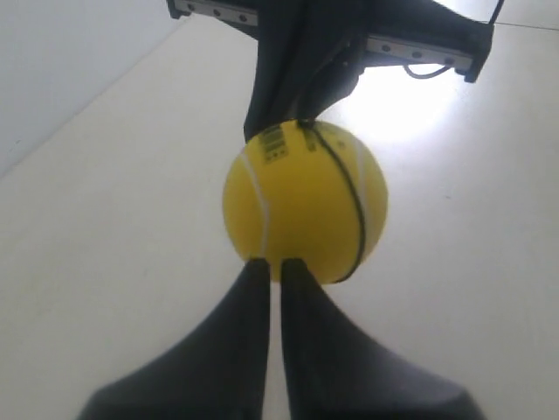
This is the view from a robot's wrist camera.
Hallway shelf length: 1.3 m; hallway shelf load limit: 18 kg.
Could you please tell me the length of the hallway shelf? It is 1.3 m.
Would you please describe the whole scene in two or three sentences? A yellow ball with pale curved lines and a dark stripe is in the middle of the view, with a black mechanical device reaching down to it from above. Two dark gripper fingers extend up towards it from the bottom edge. The background is a plain, pale surface with a bright glare at the upper right.
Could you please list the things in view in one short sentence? There is a yellow ball, a black mechanical device with metal strips, a pair of dark gripper fingers and a pale surface.
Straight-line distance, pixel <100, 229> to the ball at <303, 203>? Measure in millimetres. 239
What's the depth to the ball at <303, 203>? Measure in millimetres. 126
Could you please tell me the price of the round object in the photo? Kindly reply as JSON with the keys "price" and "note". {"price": null, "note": "The price can't be told from the photo."}
